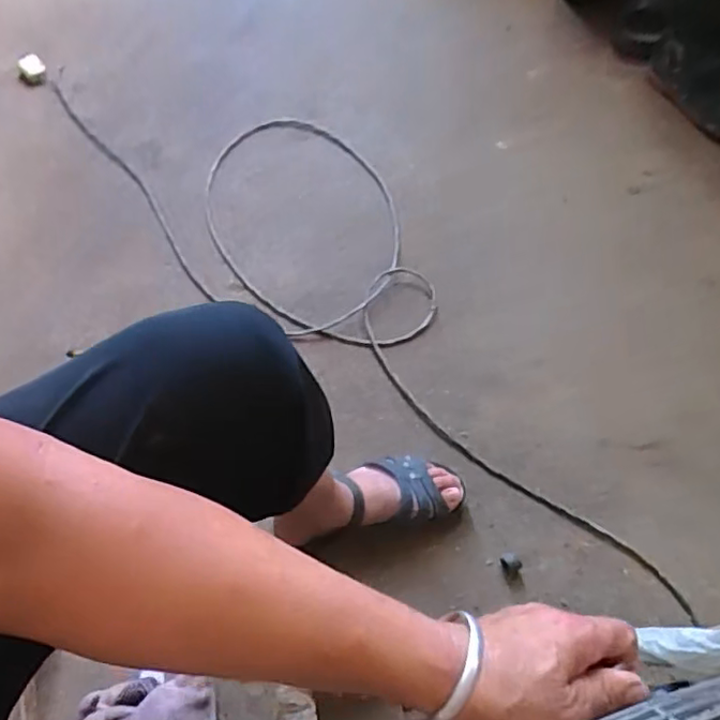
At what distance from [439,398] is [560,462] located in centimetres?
17.7

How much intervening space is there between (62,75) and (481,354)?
2.970ft

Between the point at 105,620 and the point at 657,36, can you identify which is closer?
the point at 105,620

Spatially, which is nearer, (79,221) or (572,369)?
(572,369)

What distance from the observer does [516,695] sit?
1.051 ft

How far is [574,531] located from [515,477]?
9.5cm

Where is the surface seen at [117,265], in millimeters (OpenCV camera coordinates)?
(-380, -147, 985)

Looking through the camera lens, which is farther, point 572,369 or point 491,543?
point 572,369

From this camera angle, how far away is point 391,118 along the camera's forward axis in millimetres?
1212

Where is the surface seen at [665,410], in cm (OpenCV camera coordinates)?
(40.2, 7.0, 89.8)

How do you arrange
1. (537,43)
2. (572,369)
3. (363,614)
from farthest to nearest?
1. (537,43)
2. (572,369)
3. (363,614)

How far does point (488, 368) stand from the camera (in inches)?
36.04

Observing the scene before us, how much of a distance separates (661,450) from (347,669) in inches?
27.76

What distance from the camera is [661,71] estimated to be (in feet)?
3.900

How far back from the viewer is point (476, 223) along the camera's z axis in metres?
1.046

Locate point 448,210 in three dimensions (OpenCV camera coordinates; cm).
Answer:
(13.6, -23.7, 106.6)

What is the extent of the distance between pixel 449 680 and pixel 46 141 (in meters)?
1.138

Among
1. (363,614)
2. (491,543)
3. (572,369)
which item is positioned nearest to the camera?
(363,614)

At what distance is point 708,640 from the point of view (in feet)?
1.692

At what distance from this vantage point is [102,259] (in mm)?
996

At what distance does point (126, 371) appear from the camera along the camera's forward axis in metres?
0.365

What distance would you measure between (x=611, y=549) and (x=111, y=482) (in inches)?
27.65

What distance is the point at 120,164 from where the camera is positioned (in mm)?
1065
